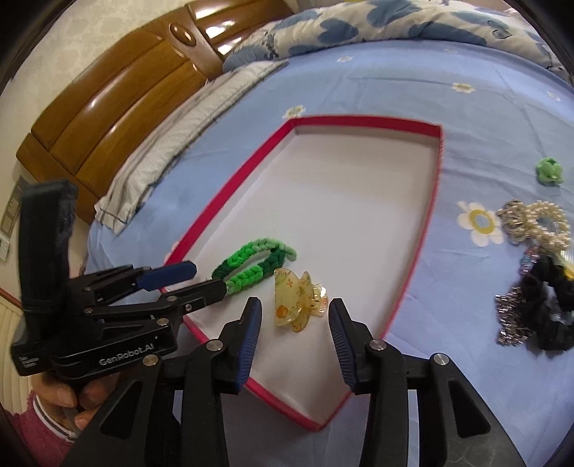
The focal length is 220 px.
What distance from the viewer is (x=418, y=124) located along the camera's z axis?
19.0 centimetres

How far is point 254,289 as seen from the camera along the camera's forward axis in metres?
0.184

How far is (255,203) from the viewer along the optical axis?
0.246 meters

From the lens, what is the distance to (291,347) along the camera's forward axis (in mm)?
147

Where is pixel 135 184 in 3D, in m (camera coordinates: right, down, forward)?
(-0.369, -0.147, 0.412)

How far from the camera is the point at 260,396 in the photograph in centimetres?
10.5

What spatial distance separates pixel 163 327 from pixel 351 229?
0.154 meters

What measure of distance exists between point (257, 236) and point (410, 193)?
152 millimetres

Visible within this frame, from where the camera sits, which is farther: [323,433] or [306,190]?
[306,190]

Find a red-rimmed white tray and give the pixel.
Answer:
(423, 221)

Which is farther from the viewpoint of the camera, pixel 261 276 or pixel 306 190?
pixel 306 190

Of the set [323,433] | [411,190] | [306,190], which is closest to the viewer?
[323,433]

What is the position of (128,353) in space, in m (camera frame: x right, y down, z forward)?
(-0.079, 0.051, 0.075)

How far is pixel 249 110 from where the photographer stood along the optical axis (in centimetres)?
44.0

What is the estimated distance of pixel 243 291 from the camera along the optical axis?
186 mm

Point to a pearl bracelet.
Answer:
(538,223)

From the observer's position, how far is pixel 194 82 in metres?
0.716

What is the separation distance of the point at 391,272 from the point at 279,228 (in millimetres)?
111

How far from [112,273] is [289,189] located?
20.1 centimetres

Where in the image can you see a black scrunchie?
(546,311)
